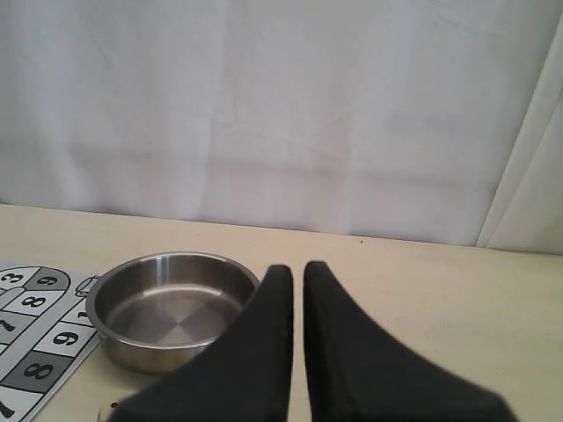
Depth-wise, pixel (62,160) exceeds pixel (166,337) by 25.4 centimetres.
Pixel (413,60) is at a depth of 63.6 centimetres.
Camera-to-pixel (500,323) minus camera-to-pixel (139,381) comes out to 13.5 centimetres.
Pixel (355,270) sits 62.6 centimetres from the camera.
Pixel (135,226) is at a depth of 70.1 centimetres.
